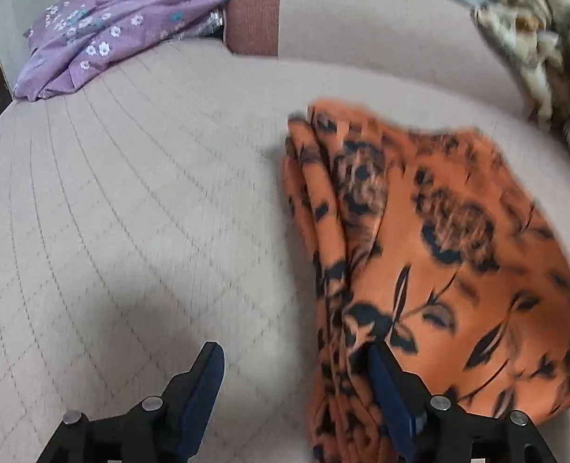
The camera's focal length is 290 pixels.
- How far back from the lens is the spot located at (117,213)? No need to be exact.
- 21 cm
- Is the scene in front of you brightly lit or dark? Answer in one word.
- Bright
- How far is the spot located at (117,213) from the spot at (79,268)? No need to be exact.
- 5 cm
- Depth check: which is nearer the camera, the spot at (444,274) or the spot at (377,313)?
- the spot at (377,313)
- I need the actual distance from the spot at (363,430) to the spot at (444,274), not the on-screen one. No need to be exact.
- 10 cm
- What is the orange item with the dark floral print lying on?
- A pale quilted surface
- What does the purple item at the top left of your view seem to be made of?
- It seems to be made of soft fabric.
